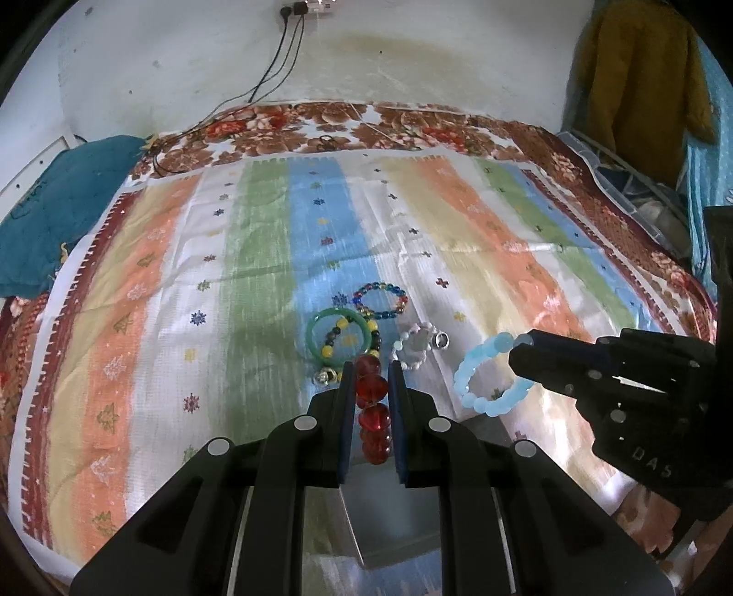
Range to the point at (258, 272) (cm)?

37.3 centimetres.

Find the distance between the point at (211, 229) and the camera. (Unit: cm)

41.9 centimetres.

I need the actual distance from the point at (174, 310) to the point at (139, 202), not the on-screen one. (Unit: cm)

42.1 centimetres.

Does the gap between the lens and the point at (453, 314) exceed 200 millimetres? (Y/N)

Y.

